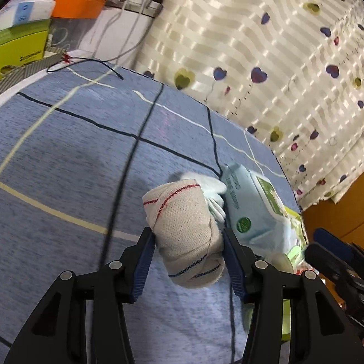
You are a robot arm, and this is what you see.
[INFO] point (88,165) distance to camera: 19.3 cm
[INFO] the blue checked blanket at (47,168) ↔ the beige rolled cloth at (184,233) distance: 17.8 cm
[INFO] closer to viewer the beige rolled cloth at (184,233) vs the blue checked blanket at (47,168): the beige rolled cloth
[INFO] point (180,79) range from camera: 48.5 cm
